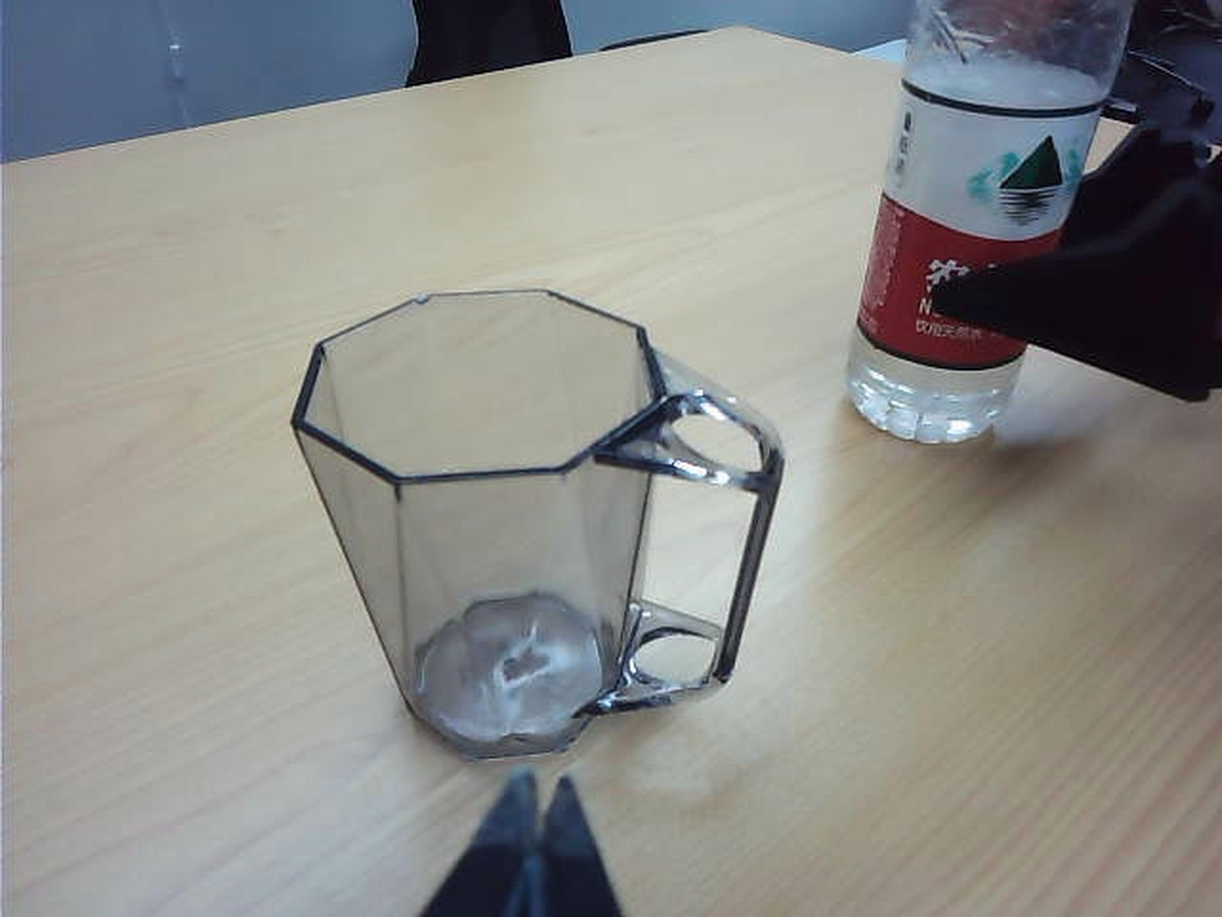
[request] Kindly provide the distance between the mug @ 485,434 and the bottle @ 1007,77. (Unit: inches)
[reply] 7.1 inches
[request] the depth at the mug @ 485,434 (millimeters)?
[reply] 238 millimeters
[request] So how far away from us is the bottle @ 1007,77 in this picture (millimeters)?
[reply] 252 millimeters
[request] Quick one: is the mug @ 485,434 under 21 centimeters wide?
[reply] Yes
